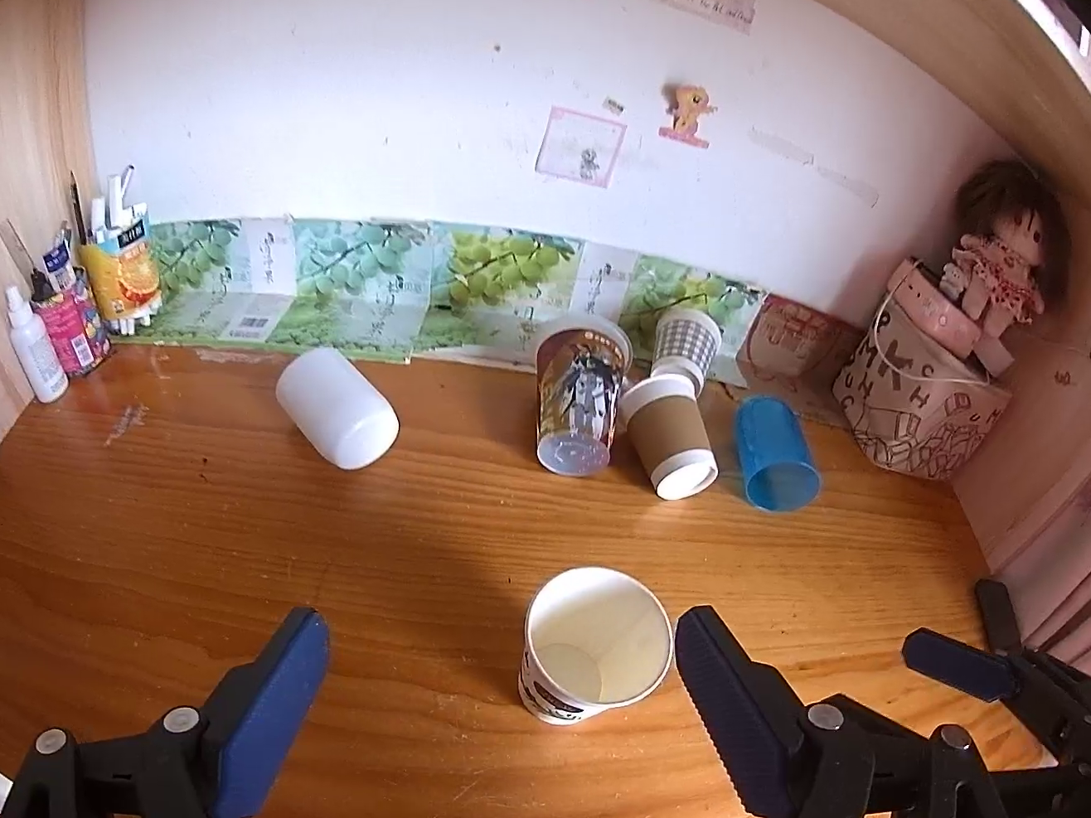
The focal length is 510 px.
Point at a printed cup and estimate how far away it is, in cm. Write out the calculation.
Position in the image: (585, 355)
Edges: (538, 394), (619, 394)
Apparent size = 619 − 538 = 81 px
Physical size ≈ 6.2 cm
Distance = focal length × physical size ÷ apparent size = 510 × 6.2 ÷ 81 = 39.0 cm
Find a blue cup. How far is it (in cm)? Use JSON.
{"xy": [783, 478], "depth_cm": 41.1}
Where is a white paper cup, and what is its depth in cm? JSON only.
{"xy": [599, 639], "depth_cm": 27.8}
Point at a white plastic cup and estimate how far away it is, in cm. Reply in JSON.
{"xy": [332, 404], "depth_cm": 34.3}
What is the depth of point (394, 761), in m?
0.245
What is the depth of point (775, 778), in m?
0.061
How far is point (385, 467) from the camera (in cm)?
37.8
